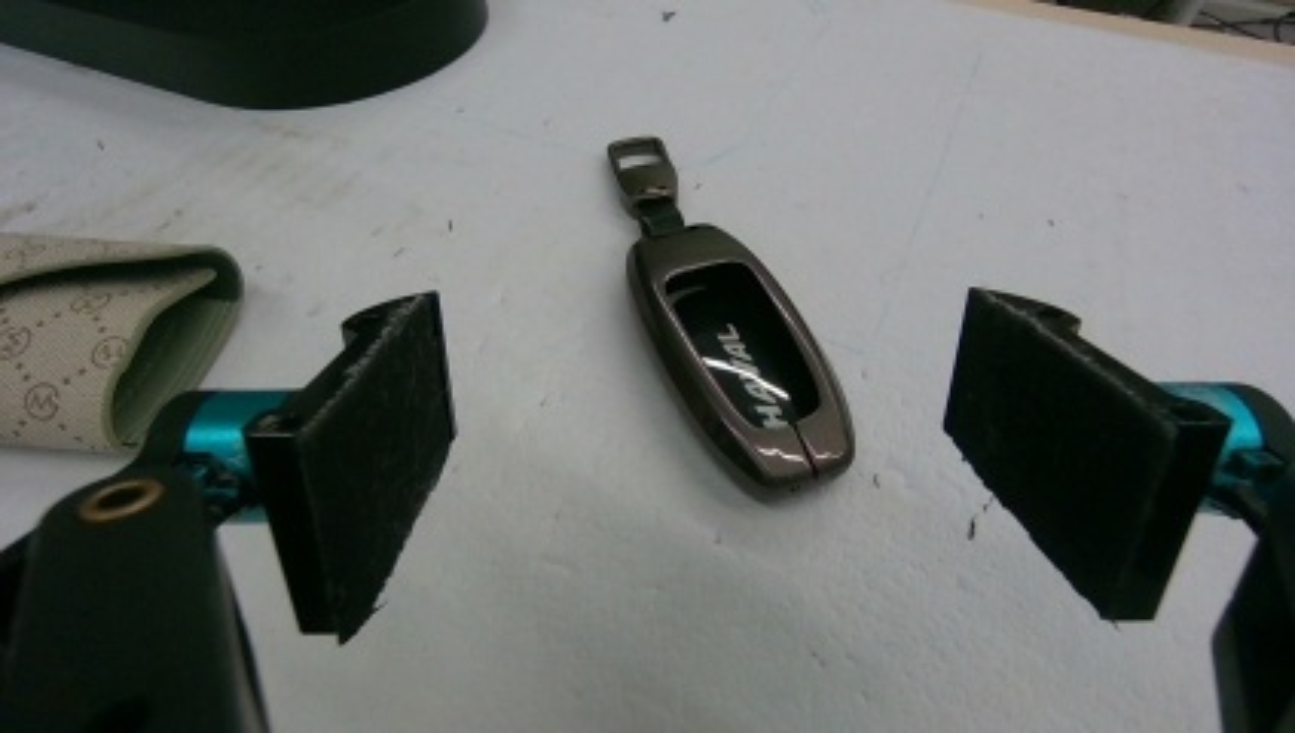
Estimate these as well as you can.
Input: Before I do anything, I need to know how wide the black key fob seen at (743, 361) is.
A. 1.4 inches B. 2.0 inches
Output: A
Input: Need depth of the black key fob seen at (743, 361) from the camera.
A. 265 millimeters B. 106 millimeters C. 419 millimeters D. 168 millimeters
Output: D
